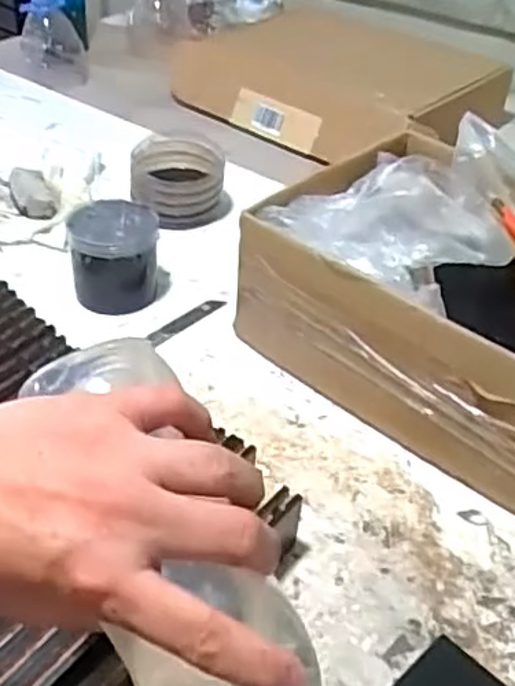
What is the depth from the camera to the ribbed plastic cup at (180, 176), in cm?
86.6
